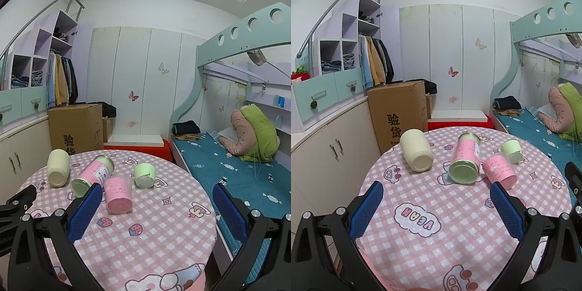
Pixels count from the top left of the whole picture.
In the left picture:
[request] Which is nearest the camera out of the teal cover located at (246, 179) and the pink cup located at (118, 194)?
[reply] pink cup
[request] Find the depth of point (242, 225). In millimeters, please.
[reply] 54
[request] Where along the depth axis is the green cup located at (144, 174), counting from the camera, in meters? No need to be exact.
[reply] 0.34
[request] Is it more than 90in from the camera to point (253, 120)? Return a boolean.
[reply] False
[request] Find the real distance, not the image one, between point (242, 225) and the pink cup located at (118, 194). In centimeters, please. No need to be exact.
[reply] 24
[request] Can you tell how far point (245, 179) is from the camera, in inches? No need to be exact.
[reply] 33
